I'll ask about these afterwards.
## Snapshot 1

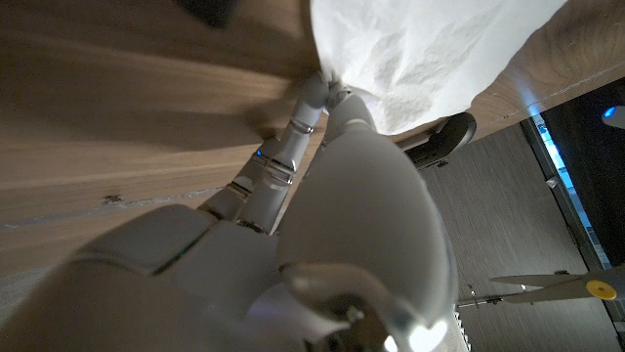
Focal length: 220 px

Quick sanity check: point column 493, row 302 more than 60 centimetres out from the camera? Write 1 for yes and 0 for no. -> 1
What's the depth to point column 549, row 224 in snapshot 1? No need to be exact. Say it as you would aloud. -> one hundred twenty-three centimetres
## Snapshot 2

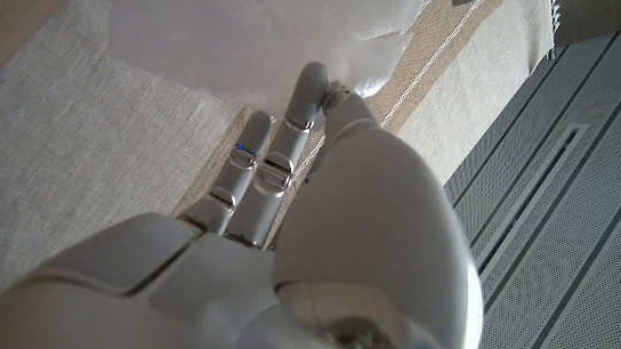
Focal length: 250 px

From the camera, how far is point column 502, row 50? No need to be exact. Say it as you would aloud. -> seventy-three centimetres
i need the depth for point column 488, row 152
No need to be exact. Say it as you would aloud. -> one hundred forty-nine centimetres
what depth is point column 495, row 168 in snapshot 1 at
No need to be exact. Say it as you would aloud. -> one hundred thirty-two centimetres
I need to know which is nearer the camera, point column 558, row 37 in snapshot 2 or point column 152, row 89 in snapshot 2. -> point column 152, row 89 in snapshot 2
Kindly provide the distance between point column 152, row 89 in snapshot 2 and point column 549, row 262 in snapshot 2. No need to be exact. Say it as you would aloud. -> one hundred fifty centimetres
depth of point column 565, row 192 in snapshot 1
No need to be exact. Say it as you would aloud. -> one hundred seventeen centimetres
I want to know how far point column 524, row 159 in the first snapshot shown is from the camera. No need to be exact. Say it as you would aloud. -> one hundred twenty-five centimetres
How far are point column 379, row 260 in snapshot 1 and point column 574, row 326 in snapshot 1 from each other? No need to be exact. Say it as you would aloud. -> one hundred ninety-six centimetres
